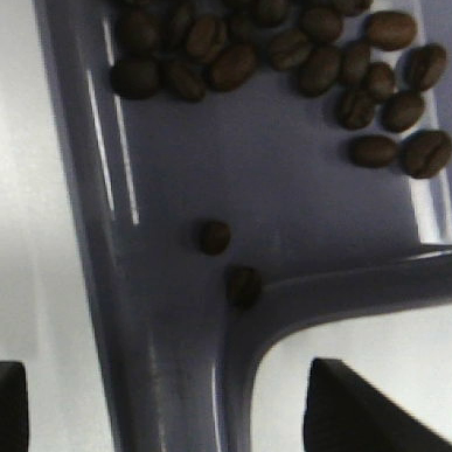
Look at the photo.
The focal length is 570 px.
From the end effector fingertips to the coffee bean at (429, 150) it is 8.1 cm.
